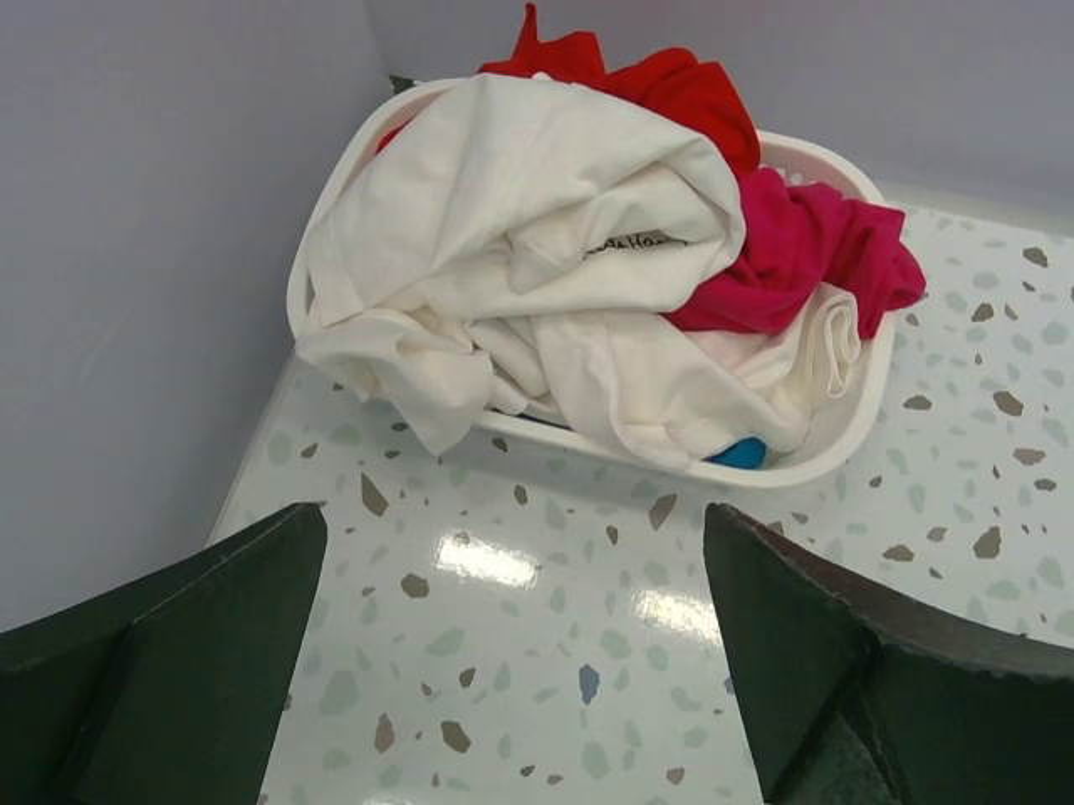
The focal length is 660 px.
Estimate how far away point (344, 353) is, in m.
0.326
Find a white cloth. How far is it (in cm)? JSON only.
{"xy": [516, 205], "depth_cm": 30.7}
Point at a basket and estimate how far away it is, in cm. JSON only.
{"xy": [841, 426], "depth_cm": 36.1}
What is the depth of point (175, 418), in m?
0.416
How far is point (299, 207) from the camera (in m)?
0.492
